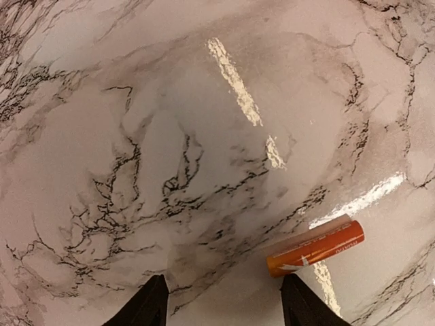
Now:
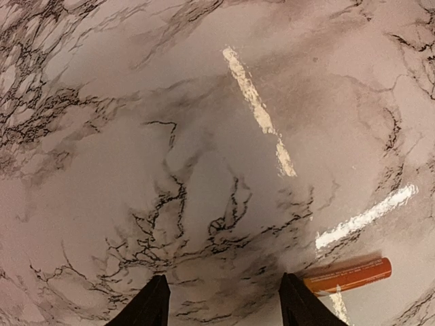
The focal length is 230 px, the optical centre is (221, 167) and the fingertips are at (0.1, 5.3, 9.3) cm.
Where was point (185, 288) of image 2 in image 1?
[144, 256]
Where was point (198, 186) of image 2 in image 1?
[152, 146]
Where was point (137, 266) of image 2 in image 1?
[98, 234]
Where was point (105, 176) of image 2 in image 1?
[69, 144]
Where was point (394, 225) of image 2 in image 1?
[364, 187]
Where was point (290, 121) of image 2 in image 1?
[241, 78]
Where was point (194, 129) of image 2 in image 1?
[148, 91]
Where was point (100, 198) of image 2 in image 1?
[65, 166]
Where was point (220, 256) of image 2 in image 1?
[175, 219]
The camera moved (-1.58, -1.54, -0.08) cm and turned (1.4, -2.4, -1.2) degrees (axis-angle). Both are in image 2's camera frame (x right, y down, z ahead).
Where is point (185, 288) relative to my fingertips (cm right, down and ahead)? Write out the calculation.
In image 1: (144, 256)
Lens distortion: too large to triangulate
Estimated depth ≈ 10.2 cm
Right of the camera ≈ -1.8 cm
Down from the camera ≈ 6.0 cm
From the fingertips = (right, down, depth) - fingertips = (-1.8, 6.0, 10.2) - (0.1, 5.3, 9.3) = (-1.9, 0.7, 0.9) cm
Would closing now pinch that exact spot? maybe
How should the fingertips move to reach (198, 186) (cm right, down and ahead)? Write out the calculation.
In image 1: (152, 146)
Lens distortion: small
Corrected for the turn = (152, 146) rotated by (-1.4, 2.4, 1.2) degrees = (163, 151)
Parallax in x = 163 - 198 = -35 px
Pixels from centre = 163 - 221 = -58 px
Depth = (focal length × move right - pixels from centre × move ahead) / parallax = (230 × (-1.58) - (-58) × (-0.08)) / (-35) = (-363.4 - 4.64) / (-35) = -368.04 / (-35) = 10.5 cm
Right of the camera = (x - centre x) × depth / focal length = (198 - 221) × 10.5 / 230 = -1.1 cm
Down from the camera = (y - centre y) × depth / focal length = (186 - 167) × 10.5 / 230 = 0.9 cm
From the fingertips = (right, down, depth) - fingertips = (-1.1, 0.9, 10.5) - (0.1, 5.3, 9.3) = (-1.2, -4.4, 1.2) cm
Would closing now pinch that exact spot? no
